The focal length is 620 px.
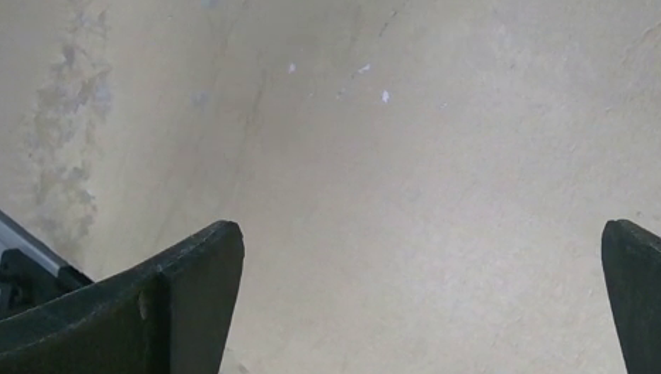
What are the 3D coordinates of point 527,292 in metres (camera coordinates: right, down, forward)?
(0.102, 0.055, 0.310)

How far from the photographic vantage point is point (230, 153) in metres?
0.430

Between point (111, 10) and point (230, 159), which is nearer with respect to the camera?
point (230, 159)

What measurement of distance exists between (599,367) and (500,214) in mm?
91

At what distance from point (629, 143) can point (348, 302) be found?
191 mm

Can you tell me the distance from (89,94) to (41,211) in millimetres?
123

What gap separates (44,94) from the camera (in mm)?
556

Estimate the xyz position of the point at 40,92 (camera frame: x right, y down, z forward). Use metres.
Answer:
(-0.242, -0.080, 0.560)

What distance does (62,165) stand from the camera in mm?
548

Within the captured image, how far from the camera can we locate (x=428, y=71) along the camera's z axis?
334 millimetres

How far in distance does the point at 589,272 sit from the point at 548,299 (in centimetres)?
2.6

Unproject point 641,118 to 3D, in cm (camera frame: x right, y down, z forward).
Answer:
(14.5, -3.2, 26.8)

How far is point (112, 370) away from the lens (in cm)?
9.6

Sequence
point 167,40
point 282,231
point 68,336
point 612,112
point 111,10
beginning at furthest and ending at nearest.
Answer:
point 111,10 → point 167,40 → point 282,231 → point 612,112 → point 68,336

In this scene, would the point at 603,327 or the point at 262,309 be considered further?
the point at 262,309

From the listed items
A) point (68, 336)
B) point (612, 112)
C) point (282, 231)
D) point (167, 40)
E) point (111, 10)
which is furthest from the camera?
point (111, 10)

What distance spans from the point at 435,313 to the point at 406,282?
0.024m

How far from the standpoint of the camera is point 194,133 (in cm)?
44.9

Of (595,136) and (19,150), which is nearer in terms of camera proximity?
(595,136)

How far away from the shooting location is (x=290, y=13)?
1.277 feet

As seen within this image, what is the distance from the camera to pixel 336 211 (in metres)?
0.381

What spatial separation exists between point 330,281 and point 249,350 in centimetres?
8.9

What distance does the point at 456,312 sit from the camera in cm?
33.6
